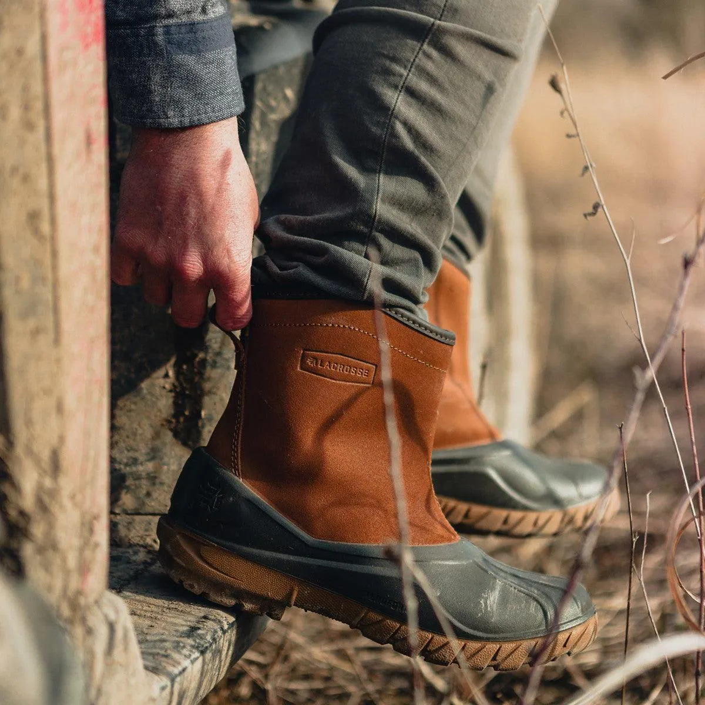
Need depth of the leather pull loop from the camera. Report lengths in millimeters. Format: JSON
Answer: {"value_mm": 935}
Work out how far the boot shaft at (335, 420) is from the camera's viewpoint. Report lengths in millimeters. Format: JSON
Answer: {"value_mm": 927}
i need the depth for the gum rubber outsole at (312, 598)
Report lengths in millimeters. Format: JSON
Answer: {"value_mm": 929}
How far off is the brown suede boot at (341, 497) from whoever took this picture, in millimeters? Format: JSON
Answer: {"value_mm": 928}
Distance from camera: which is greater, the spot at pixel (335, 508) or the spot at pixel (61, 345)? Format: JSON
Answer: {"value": "spot at pixel (335, 508)"}
